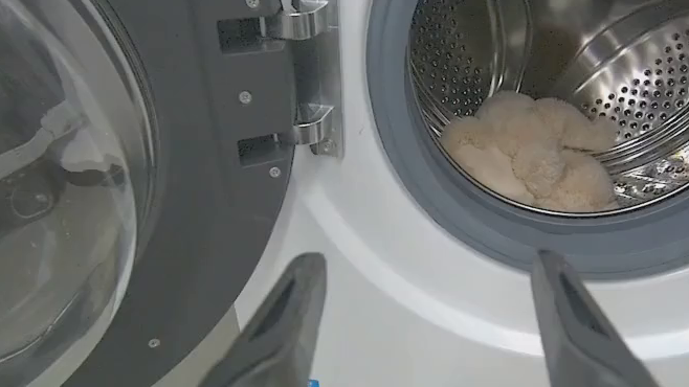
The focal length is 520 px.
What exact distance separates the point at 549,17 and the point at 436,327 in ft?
1.429

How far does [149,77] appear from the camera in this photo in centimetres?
31.3

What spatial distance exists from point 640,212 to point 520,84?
0.842 feet

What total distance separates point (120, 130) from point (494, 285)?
1.014 ft

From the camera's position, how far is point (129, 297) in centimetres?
36.5

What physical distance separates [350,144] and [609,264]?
239mm

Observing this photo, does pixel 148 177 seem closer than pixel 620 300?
Yes

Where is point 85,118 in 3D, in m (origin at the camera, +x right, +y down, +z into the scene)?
(-0.110, -0.031, 0.245)

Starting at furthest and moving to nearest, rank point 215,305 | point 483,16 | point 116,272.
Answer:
point 483,16 → point 215,305 → point 116,272

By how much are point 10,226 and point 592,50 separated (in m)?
0.630

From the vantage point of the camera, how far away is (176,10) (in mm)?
304

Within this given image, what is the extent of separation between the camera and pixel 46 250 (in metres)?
0.309

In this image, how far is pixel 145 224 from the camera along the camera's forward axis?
1.139ft

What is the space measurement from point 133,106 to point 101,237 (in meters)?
0.081

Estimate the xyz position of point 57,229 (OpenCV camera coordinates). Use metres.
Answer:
(-0.148, 0.020, 0.294)

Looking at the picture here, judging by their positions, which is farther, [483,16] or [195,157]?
[483,16]

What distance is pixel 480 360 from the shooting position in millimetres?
464

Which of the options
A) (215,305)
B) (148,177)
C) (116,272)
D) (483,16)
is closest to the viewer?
(116,272)

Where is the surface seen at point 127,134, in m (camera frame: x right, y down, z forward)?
(-0.118, -0.032, 0.311)

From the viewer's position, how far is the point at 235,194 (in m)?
0.366

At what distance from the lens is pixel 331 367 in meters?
0.535

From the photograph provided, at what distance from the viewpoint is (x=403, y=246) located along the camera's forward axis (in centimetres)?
45.2

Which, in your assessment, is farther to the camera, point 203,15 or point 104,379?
point 104,379
